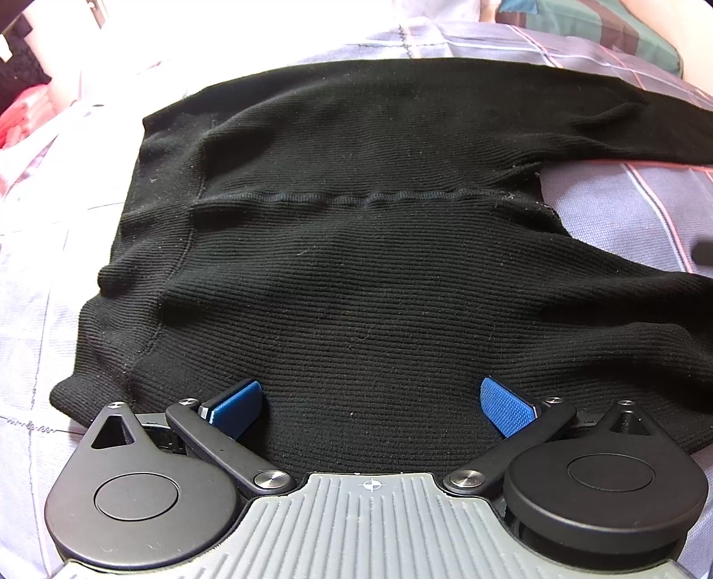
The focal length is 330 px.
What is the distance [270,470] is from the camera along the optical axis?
0.068 meters

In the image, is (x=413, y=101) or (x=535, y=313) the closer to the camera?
(x=535, y=313)

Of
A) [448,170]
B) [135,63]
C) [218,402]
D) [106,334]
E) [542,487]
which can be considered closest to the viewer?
[542,487]

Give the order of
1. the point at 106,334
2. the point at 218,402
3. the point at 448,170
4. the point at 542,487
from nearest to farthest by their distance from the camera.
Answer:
the point at 542,487, the point at 218,402, the point at 106,334, the point at 448,170

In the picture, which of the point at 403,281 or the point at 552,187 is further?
the point at 552,187

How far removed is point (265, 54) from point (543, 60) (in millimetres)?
287

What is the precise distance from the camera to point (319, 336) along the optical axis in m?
0.151

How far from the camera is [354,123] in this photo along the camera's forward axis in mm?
208

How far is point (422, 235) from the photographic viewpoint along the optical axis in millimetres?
171

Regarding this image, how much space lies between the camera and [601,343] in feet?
0.444

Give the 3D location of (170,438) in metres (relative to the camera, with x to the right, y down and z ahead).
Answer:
(-0.063, 0.043, 0.085)

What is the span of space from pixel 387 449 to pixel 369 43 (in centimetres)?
33.5

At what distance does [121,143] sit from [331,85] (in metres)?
0.201

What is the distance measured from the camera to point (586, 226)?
0.591 feet

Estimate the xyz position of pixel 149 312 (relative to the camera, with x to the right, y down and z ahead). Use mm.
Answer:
(-121, 6, 156)

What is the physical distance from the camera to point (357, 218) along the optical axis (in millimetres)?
176

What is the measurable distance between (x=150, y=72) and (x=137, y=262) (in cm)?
30.9

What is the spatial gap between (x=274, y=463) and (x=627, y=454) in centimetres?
12.5

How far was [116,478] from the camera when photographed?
0.050 m

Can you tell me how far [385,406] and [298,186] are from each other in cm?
13.4

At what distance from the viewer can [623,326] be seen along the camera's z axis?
0.139 meters

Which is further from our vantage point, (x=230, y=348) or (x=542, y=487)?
(x=230, y=348)

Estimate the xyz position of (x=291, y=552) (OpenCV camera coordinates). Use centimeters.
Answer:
(-1.3, 4.2, 4.3)
